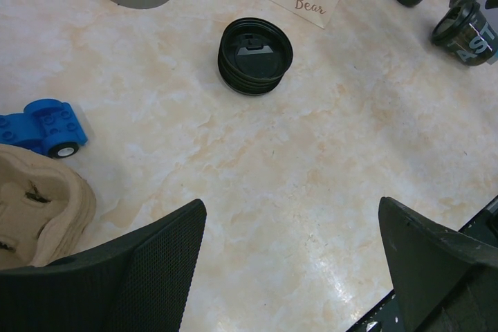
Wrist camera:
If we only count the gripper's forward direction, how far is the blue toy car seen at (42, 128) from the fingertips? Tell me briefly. 0.148 metres more.
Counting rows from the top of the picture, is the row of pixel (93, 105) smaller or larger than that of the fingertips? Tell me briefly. The row number is smaller for pixel (93, 105).
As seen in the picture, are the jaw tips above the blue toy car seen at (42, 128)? No.
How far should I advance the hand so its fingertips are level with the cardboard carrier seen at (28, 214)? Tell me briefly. Roughly 0.056 metres ahead of the tips.
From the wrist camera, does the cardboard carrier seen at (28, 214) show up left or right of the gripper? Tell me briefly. Left, I think.
